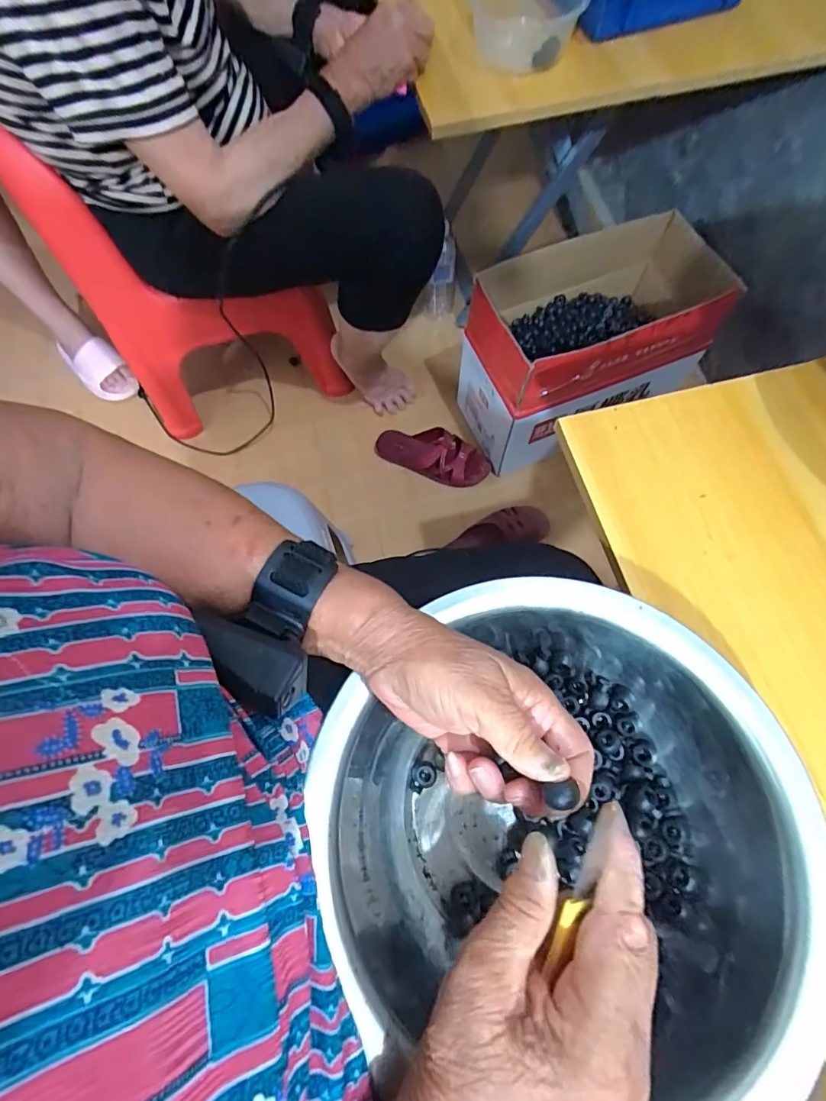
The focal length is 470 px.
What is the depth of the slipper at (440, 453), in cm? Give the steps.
Edge pixels: (382, 432), (488, 476)
Physical size across the view ≈ 23.4 cm
Apparent size = √((488 - 382)² + (476 - 432)²) = 115 px
Distance from the camera = focal length · physical size / apparent size = 470 · 23.4 / 115 = 95.6 cm
